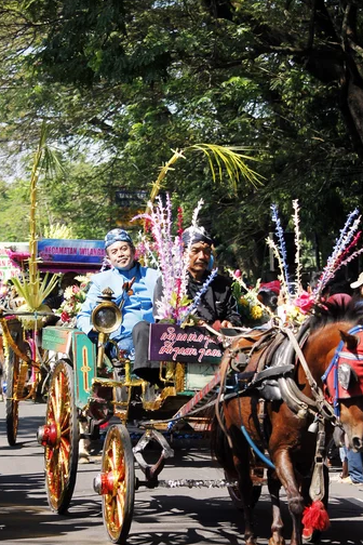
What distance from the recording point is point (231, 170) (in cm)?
1041

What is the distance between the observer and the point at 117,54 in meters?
15.8

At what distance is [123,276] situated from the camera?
963cm

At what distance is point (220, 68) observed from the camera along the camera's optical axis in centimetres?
1866

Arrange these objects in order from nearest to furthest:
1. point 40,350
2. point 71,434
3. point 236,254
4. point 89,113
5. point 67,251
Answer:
point 71,434 < point 40,350 < point 67,251 < point 89,113 < point 236,254

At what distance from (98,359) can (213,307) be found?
1.00m

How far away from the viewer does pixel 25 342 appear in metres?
14.3

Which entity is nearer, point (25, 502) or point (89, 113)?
point (25, 502)

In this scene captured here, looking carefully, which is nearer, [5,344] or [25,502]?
[25,502]

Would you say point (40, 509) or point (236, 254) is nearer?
point (40, 509)

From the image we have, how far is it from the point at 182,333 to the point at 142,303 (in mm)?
1328

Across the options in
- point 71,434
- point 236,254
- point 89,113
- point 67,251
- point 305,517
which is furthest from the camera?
point 236,254

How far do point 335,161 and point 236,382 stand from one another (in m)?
13.3

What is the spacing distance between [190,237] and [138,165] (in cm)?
1625

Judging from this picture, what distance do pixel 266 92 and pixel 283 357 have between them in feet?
45.2

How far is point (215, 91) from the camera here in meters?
19.5

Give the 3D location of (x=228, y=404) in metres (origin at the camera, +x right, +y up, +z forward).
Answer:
(0.33, -0.92, 7.96)

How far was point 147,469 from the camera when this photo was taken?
815cm

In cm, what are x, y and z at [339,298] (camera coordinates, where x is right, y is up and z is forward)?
(96, -16, 692)

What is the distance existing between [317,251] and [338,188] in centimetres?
132

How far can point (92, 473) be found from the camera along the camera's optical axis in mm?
11567

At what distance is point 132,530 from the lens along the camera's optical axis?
851 centimetres

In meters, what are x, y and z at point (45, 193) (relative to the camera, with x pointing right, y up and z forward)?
(-4.09, 2.40, 34.43)
